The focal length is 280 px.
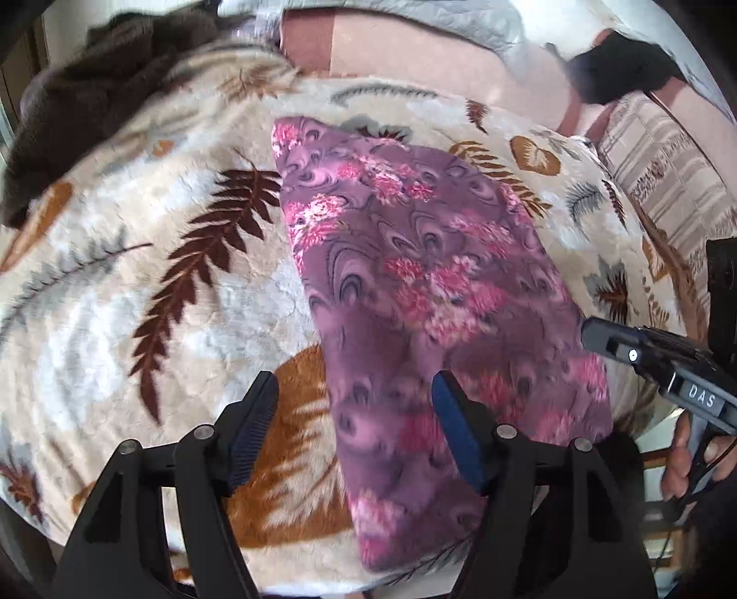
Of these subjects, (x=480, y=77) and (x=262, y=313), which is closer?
(x=262, y=313)

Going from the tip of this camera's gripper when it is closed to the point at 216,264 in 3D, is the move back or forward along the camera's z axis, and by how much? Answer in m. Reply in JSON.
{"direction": "forward", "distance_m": 0.035}

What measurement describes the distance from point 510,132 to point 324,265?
43.0 centimetres

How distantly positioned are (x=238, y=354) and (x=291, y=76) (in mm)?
391

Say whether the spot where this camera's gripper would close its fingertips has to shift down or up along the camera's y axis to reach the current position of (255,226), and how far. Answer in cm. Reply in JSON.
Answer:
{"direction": "up", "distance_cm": 8.6}

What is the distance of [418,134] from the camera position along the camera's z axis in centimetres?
27.4

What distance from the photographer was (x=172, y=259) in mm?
160

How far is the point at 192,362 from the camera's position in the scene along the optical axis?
0.139 metres

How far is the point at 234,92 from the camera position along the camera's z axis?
258 mm

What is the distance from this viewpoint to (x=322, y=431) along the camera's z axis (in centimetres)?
13.8

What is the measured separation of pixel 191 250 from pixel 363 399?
145 mm

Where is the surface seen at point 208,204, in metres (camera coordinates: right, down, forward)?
(-0.108, -0.072, 0.181)

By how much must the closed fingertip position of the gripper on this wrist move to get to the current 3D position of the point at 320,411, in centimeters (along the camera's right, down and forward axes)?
(-1.8, 2.3, 1.2)

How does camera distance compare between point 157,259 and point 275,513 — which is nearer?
point 275,513

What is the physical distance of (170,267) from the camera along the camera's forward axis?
157 mm

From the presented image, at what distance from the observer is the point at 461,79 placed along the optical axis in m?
0.441

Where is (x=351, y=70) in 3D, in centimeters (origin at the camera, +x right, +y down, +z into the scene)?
(-0.6, -39.5, 36.5)

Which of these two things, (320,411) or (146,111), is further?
(146,111)

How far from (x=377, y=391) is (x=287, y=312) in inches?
2.94

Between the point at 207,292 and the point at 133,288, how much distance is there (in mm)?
58

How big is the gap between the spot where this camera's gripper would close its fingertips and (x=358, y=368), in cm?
1.3

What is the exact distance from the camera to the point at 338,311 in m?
0.131

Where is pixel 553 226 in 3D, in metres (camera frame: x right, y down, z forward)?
(0.225, -0.086, 0.256)

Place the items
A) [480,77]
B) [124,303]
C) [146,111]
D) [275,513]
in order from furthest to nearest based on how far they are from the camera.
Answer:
[480,77]
[146,111]
[124,303]
[275,513]

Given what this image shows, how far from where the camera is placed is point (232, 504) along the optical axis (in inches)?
4.47

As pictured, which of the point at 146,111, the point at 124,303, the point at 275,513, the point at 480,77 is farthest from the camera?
the point at 480,77

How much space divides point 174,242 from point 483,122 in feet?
1.424
